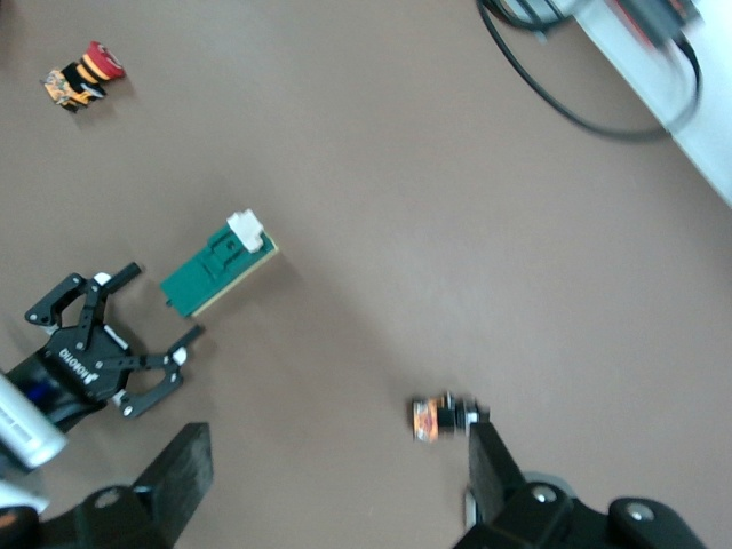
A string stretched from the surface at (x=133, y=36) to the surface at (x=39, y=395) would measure 15.4 inches.
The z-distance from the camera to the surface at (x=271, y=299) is 18.8 inches.
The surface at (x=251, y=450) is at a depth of 18.6 inches.
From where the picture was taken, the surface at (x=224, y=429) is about 18.7 inches away.
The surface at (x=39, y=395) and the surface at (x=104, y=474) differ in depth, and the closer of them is the surface at (x=39, y=395).
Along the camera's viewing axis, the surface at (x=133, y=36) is 19.4 inches out.
